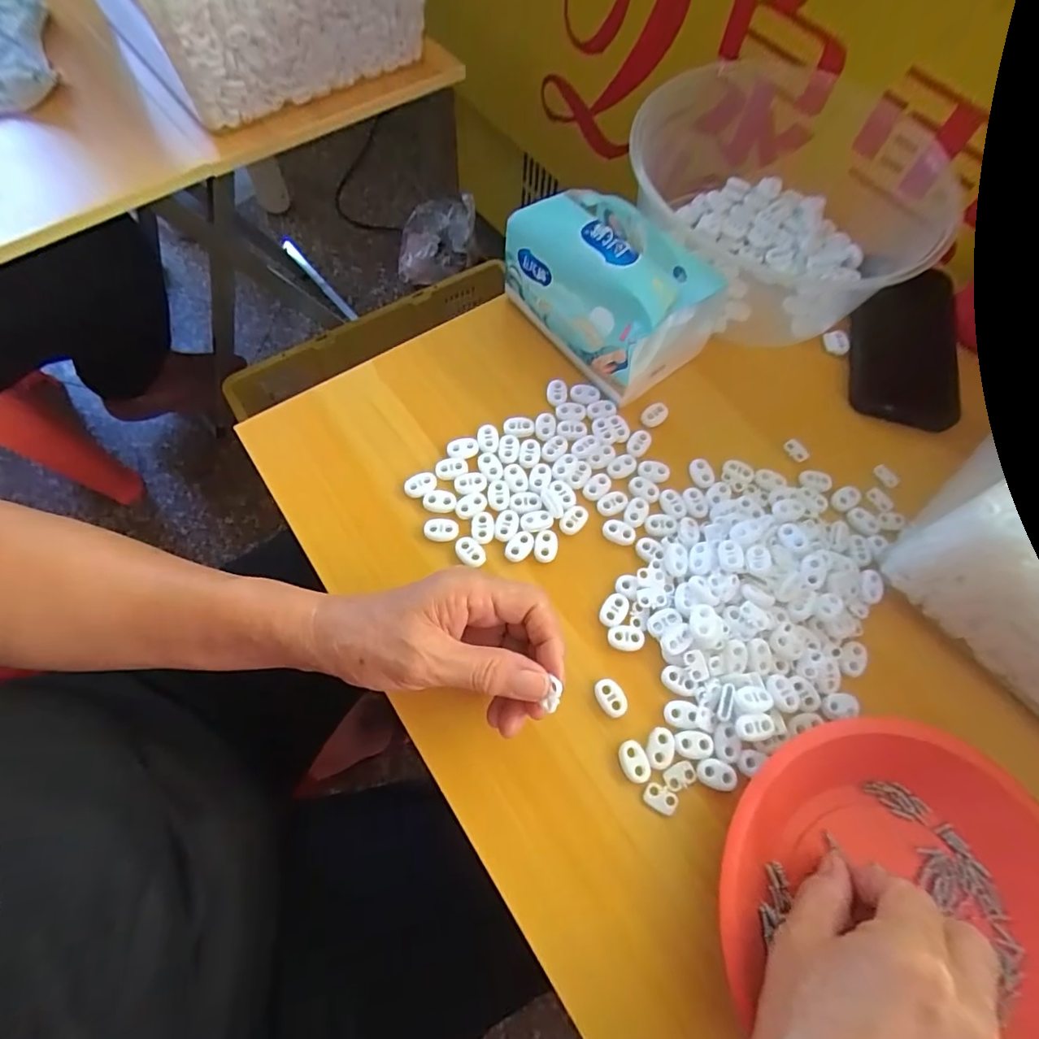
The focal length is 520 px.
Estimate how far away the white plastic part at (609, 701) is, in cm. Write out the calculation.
Edge pixels: (598, 680), (622, 717)
True size across the line of sight ≈ 2.6 cm
Apparent size = √((622 − 598)² + (717 − 680)²) = 44 px
Distance from the camera = focal length × true size / apparent size = 520 × 2.6 / 44 = 30.7 cm
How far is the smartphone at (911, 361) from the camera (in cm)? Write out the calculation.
Edge pixels: (930, 269), (930, 432)
True size across the line of sight ≈ 13.4 cm
Apparent size = 432 − 269 = 163 px
Distance from the camera = focal length × true size / apparent size = 520 × 13.4 / 163 = 42.7 cm
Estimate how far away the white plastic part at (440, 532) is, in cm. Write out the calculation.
Edge pixels: (423, 530), (459, 530)
True size across the line of sight ≈ 2.4 cm
Apparent size = 459 − 423 = 36 px
Distance from the camera = focal length × true size / apparent size = 520 × 2.4 / 36 = 34.7 cm
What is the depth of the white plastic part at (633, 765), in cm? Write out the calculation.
Edge pixels: (626, 741), (641, 784)
True size across the line of sight ≈ 2.6 cm
Apparent size = √((641 − 626)² + (784 − 741)²) = 46 px
Distance from the camera = focal length × true size / apparent size = 520 × 2.6 / 46 = 29.4 cm
